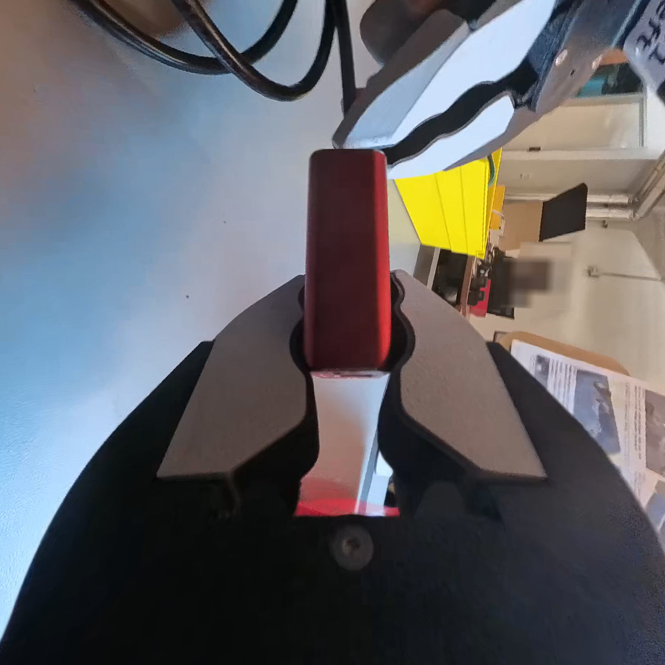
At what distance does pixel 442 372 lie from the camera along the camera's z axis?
0.275 feet

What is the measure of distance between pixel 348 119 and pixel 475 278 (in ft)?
6.56

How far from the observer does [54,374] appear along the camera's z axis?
114mm

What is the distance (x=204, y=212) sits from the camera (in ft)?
0.49

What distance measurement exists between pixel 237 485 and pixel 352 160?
8.3cm

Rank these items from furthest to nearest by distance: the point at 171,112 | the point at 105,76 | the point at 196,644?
the point at 171,112 > the point at 105,76 > the point at 196,644

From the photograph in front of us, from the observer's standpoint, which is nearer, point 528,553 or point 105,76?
point 528,553

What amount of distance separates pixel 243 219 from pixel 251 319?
9.0 centimetres

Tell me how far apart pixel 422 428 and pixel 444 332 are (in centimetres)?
3.4

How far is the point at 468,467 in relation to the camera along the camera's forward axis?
2.55 inches

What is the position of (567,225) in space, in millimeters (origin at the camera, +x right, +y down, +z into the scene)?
(1307, -599, 1800)

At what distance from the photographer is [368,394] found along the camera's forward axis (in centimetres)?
43.6

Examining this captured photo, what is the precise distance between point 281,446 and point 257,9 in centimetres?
19.3

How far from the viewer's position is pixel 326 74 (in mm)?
214

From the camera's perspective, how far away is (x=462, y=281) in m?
1.92

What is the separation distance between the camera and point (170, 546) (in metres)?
0.05

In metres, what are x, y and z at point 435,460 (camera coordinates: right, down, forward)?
(0.020, 0.024, 0.067)

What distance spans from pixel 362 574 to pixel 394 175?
0.14m

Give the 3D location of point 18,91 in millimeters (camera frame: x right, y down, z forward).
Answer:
(-81, -63, 90)

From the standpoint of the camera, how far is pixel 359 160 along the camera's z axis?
93 mm

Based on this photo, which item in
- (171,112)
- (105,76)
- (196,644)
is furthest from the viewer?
(171,112)

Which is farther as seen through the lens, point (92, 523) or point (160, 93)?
point (160, 93)
